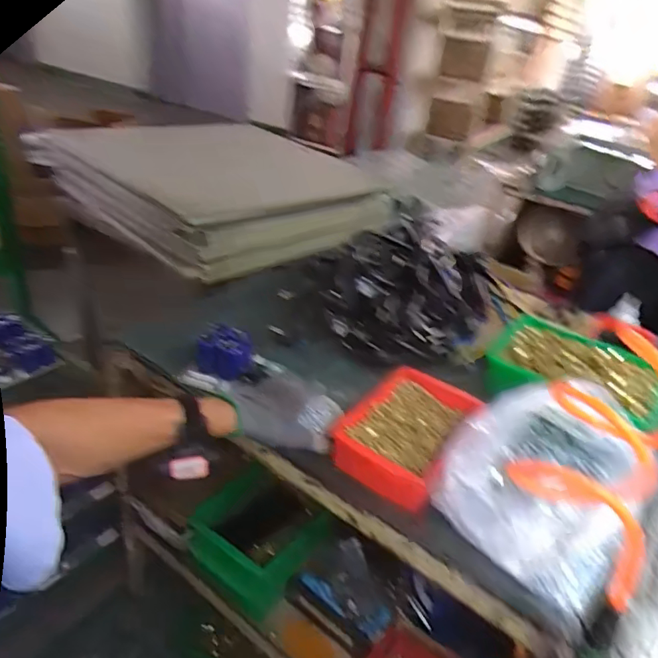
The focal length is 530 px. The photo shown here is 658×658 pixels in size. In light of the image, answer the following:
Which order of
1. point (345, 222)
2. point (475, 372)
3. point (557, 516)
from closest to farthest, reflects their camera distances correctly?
point (557, 516), point (475, 372), point (345, 222)

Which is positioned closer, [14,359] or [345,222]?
[14,359]

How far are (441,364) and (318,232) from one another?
0.55 m

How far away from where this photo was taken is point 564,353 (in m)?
0.87

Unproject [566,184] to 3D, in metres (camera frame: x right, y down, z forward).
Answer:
(0.899, -0.549, 1.996)

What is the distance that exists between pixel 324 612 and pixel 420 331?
0.51 metres

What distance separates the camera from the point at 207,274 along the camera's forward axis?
43.19 inches

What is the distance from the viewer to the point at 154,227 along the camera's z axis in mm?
1114

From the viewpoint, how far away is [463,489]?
1.926 feet

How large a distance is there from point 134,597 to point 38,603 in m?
0.21

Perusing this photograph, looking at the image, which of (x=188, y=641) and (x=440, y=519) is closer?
(x=440, y=519)

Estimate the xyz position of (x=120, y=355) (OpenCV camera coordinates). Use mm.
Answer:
(-331, 42, 835)

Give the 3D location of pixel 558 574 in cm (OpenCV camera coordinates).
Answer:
(23.6, 25.2, 54.0)

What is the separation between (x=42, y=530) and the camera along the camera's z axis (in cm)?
40.8

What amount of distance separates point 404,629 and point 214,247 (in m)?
0.79

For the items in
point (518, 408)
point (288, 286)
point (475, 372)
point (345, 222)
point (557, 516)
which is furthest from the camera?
point (345, 222)

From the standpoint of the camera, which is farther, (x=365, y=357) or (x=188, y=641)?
(x=188, y=641)

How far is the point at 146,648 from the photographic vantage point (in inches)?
46.47

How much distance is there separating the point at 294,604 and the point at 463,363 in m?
0.51

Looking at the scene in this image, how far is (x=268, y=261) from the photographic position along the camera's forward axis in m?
1.17

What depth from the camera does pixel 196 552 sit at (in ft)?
3.11

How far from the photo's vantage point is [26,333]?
1126 mm

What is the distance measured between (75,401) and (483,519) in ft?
1.46
